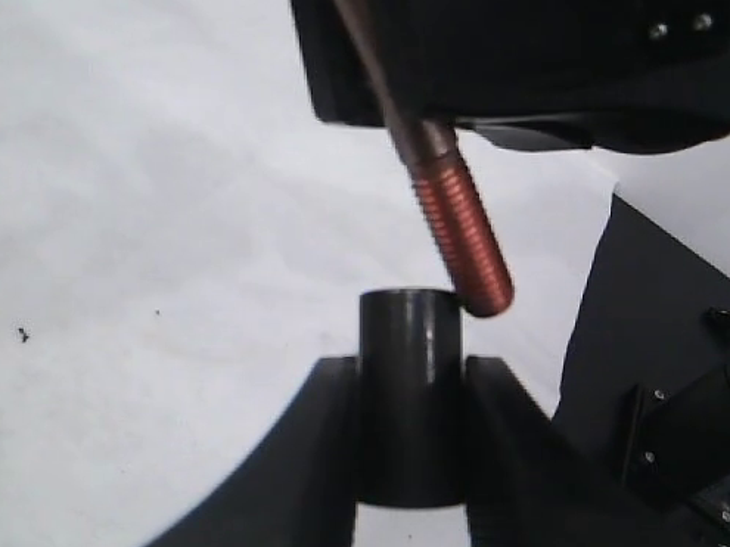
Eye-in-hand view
**Note to self: check how much farther pixel [726, 311] is from the camera than pixel [382, 249]. Answer in centimetres. Digits only.**
16

**What's the z-distance of pixel [15, 179] from the camera in centimetres? Digits only.**
46

**Please compute the straight-line distance between the sleeve located at [412, 395] and the bolt located at [456, 229]. Answer in centimetres. Digits only.**
3

